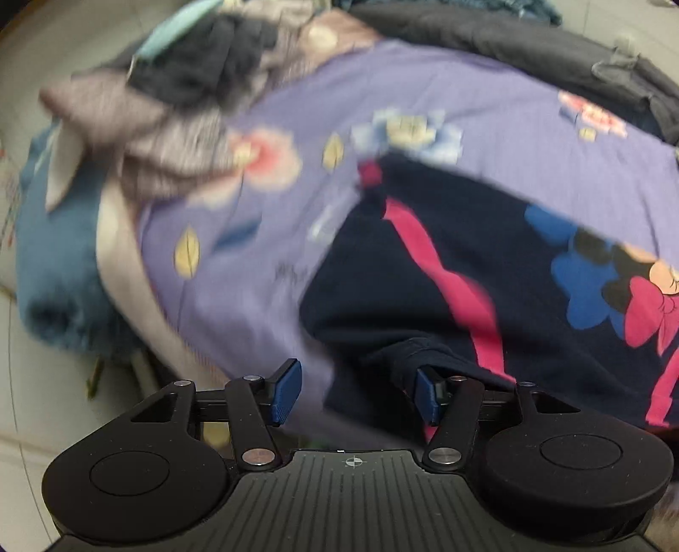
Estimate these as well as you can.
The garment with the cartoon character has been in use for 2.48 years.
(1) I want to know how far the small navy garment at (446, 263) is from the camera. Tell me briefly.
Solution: Along the camera's viewing axis, the small navy garment at (446, 263) is 0.251m out.
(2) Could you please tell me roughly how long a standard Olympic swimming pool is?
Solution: A standard Olympic swimming pool is 50 metres long.
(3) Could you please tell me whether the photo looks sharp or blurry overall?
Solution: The photo looks somewhat blurry, especially across the fabrics.
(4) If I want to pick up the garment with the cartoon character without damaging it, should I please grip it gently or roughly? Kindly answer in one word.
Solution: Gently
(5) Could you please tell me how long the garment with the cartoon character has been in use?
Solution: 2.48 years
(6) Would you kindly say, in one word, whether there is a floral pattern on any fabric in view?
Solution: Yes
